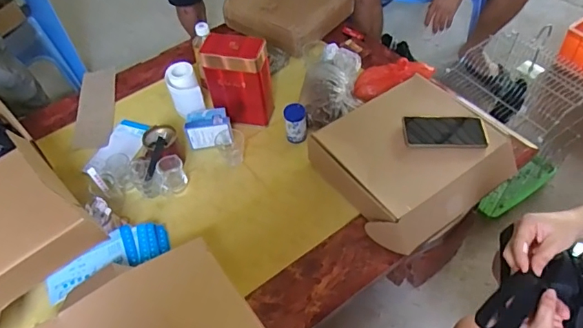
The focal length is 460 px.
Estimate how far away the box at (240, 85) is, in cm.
105.8
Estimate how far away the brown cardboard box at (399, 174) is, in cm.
95.3
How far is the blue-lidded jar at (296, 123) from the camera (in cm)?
105.2
